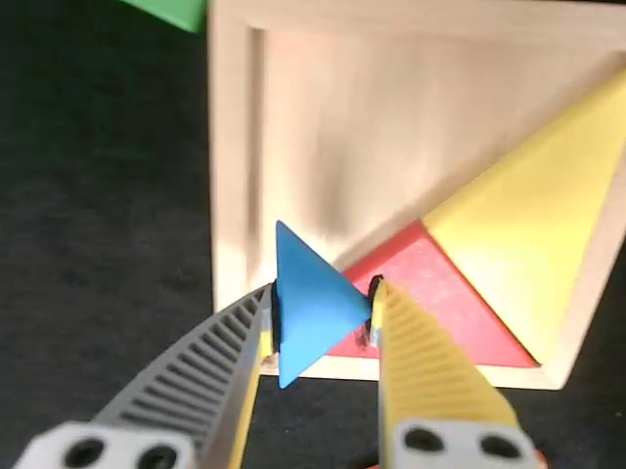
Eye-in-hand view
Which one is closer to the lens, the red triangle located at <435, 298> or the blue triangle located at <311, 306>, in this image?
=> the blue triangle
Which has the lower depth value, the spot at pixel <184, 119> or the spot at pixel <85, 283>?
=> the spot at pixel <184, 119>
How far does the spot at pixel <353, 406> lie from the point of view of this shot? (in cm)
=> around 17.0cm
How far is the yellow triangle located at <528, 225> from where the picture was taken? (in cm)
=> around 13.3cm
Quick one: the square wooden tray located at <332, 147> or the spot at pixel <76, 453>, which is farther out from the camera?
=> the square wooden tray located at <332, 147>
